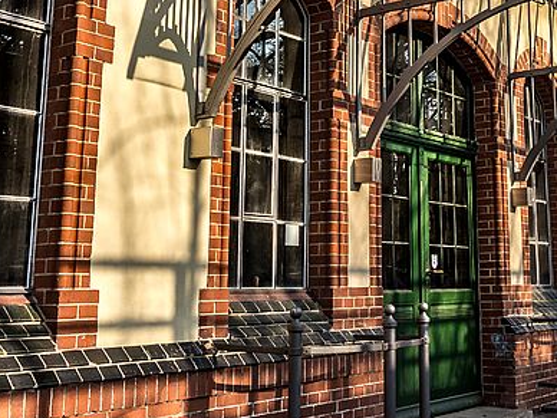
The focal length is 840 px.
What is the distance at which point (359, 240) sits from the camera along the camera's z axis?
21.5ft

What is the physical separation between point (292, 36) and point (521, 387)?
4.24 metres

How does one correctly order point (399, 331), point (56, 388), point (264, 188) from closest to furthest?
point (56, 388), point (264, 188), point (399, 331)

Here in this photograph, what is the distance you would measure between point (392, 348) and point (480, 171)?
384cm

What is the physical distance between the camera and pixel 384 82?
7.06 metres

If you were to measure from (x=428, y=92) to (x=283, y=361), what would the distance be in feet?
11.9

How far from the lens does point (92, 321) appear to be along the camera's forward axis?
4582 mm

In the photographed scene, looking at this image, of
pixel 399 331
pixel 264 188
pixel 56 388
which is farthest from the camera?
pixel 399 331

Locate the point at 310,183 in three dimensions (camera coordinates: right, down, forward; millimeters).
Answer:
(251, -199, 6391)

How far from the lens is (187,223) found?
5.16 metres

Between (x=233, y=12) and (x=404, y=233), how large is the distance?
2.91 m

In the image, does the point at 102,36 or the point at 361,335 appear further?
the point at 361,335

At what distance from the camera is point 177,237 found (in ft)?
16.7

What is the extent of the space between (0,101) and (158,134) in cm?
90

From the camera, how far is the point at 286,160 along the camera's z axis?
6279 mm

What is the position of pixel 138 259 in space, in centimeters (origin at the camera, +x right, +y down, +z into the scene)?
(-78, 28, 487)

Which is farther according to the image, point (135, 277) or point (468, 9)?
point (468, 9)

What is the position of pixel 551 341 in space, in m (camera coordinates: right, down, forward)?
(2.90, 1.40, 8.78)

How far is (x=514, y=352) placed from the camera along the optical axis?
322 inches

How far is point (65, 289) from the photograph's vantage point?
4473mm

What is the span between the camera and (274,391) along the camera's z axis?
214 inches

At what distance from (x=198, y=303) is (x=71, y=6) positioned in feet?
6.19
